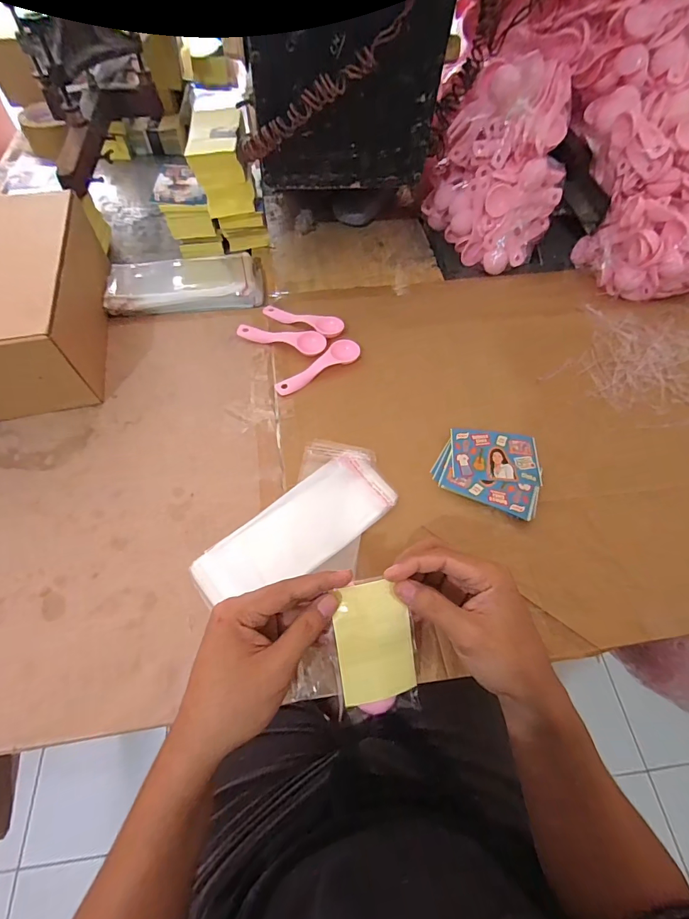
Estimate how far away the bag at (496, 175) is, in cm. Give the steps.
Opposite edges: (553, 58), (466, 265)
Actual size across the view ~ 30.3 cm
Apparent size = sqrt((553 - 466)**2 + (265 - 58)**2) = 225 px
Focal length ~ 410 px
Depth = focal length * actual size / apparent size = 410 * 30.3 / 225 = 55.2 cm
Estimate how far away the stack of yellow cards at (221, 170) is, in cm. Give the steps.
Opposite edges: (206, 110), (238, 251)
Actual size across the view ~ 19.5 cm
Apparent size = sqrt((238 - 206)**2 + (251 - 110)**2) = 145 px
Depth = focal length * actual size / apparent size = 410 * 19.5 / 145 = 55.1 cm
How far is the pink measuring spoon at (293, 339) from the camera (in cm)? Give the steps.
Opposite edges: (237, 335), (326, 342)
Actual size across the view ~ 11.2 cm
Apparent size = sqrt((326 - 237)**2 + (342 - 335)**2) = 89 px
Depth = focal length * actual size / apparent size = 410 * 11.2 / 89 = 51.6 cm
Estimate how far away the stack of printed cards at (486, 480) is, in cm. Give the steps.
Opposite edges: (444, 446), (542, 486)
Actual size across the view ~ 11.0 cm
Apparent size = sqrt((542 - 444)**2 + (486 - 446)**2) = 106 px
Depth = focal length * actual size / apparent size = 410 * 11.0 / 106 = 42.5 cm
